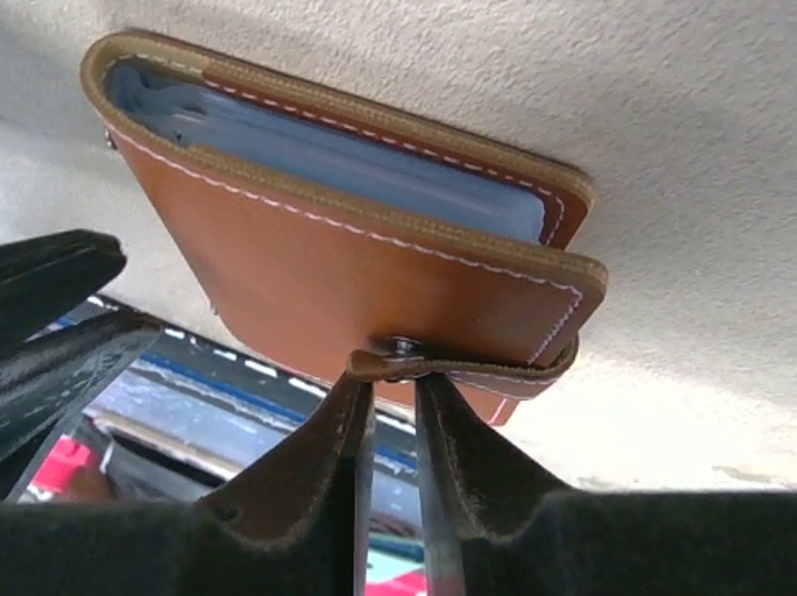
Find the distance between the card holder at pixel <372, 229> and the camera. [millimeters] Tell me briefly.
It's roughly 98 mm from the lens.
